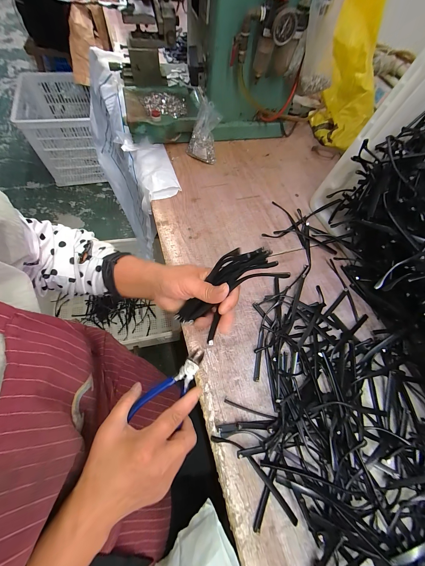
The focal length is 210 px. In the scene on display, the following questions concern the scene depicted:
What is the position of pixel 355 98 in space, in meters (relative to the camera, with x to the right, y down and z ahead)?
(0.387, -0.500, 0.550)

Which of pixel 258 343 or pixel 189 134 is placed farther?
pixel 189 134

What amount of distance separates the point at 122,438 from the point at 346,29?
96.1cm

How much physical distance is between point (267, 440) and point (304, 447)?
63 millimetres

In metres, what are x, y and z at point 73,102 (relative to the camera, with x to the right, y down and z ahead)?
(-0.913, -1.196, 1.345)

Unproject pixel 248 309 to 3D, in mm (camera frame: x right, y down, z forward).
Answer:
(65, 47, 387)

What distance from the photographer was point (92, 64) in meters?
0.695

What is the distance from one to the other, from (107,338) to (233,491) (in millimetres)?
319

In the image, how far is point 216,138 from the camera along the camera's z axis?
1.862 feet

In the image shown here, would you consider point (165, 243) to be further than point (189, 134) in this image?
No

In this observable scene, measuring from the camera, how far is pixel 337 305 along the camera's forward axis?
40.9cm

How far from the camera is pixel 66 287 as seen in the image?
1.000 feet

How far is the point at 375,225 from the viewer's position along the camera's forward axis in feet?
1.127

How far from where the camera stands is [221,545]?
0.958ft

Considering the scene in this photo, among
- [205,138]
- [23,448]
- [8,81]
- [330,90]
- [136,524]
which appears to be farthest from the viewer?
[8,81]

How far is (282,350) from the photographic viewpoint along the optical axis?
0.364 meters

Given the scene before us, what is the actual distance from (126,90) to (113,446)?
2.321ft

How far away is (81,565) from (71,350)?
0.602 feet

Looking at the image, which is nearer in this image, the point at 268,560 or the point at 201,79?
the point at 268,560

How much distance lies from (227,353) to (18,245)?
30.5cm

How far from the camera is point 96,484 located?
0.662ft

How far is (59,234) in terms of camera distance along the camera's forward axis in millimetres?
296

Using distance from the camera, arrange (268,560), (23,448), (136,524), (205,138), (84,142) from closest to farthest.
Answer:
(23,448), (268,560), (136,524), (205,138), (84,142)
